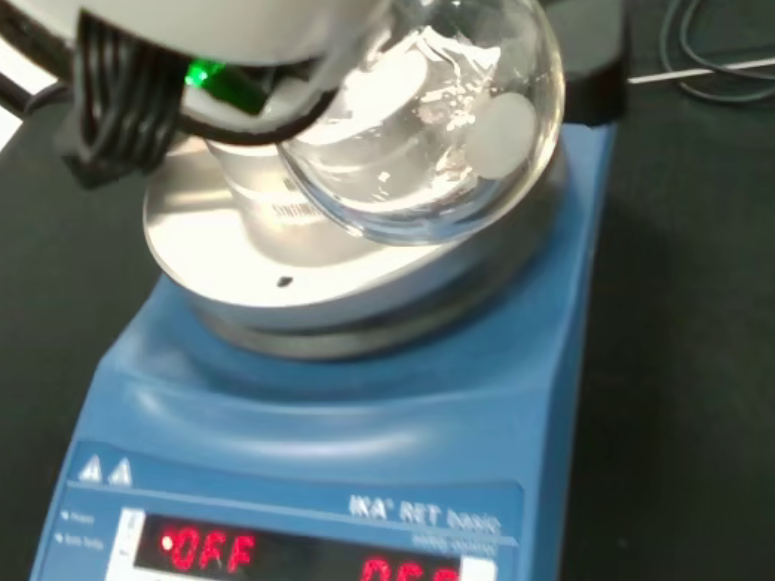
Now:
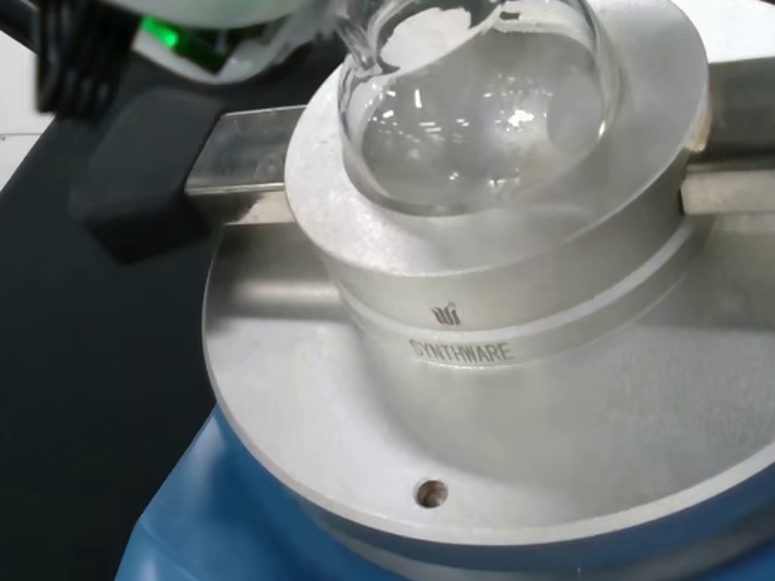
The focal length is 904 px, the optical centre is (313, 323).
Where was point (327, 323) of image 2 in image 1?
[223, 209]
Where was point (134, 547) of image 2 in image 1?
[99, 373]
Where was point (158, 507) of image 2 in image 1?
[114, 350]
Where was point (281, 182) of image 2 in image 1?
hidden
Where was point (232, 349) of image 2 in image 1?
[163, 231]
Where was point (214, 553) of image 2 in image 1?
[154, 368]
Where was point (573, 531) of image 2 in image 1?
[359, 284]
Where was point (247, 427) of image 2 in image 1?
[174, 268]
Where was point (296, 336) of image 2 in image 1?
[204, 219]
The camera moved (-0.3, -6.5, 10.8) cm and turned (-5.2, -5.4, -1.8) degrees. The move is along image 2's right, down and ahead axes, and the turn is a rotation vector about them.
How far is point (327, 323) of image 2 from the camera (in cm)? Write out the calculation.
Same point in image 1: (223, 209)
Lens distortion: small
Corrected for the turn = (223, 209) rotated by (5.2, 5.4, 1.8) degrees = (313, 124)
Parallax in y = 124 - 323 = -199 px
Pixels from centre = 124 - 323 = -199 px
Depth = (focal length * move down - pixels from centre * move ahead) / parallax = (904 * (-6.5) - (-199) * 10.8) / (-199) = (-5876 - (-2149.2)) / (-199) = -3726.8 / (-199) = 18.7 cm
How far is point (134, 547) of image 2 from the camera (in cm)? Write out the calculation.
Same point in image 1: (99, 373)
Lens distortion: small
Corrected for the turn = (99, 373) rotated by (5.2, 5.4, 1.8) degrees = (187, 285)
Parallax in y = 285 - 547 = -262 px
Pixels from centre = 285 - 323 = -38 px
Depth = (focal length * move down - pixels from centre * move ahead) / parallax = (904 * (-6.5) - (-38) * 10.8) / (-262) = (-5876 - (-410.4)) / (-262) = -5465.6 / (-262) = 20.9 cm
